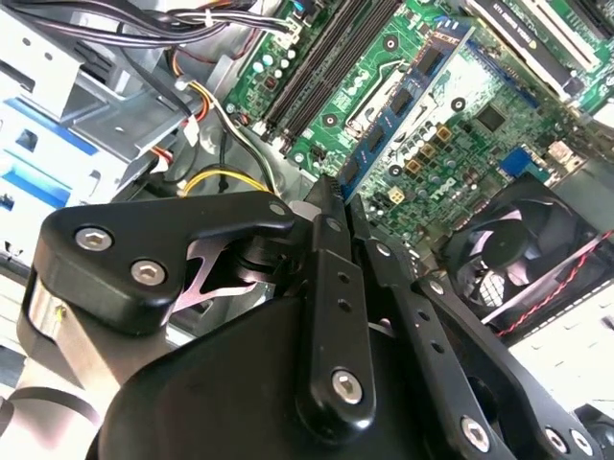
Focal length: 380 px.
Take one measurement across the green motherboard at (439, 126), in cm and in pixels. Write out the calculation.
Physical span ≈ 25.1 cm
Edges: (247, 126), (589, 126)
Span in the image = 589 − 247 = 342 px
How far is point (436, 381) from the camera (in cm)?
7.4
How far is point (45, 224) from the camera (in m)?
0.074
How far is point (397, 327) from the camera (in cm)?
9.2
